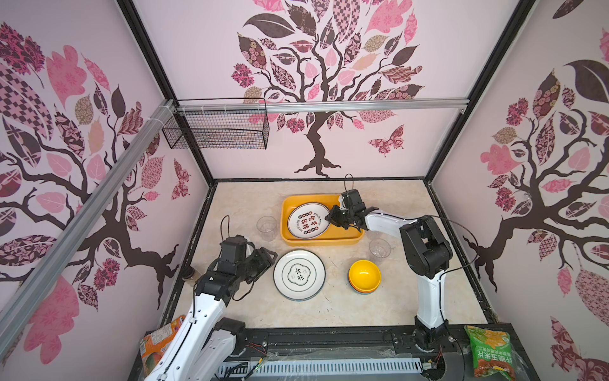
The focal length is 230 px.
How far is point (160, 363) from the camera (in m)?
0.422
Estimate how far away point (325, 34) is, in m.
0.767
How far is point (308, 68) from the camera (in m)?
0.847
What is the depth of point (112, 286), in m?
0.665
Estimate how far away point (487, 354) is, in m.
0.701
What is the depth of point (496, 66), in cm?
81.4
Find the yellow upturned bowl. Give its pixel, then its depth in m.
(364, 277), 0.873 m
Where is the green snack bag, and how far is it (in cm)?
(492, 354), 70.2 cm
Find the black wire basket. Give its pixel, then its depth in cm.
(185, 130), 98.8 cm
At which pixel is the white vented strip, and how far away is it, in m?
(219, 368), 0.721 m
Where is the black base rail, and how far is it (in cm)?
(396, 341), 75.5 cm
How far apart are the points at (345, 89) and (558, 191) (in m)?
0.740
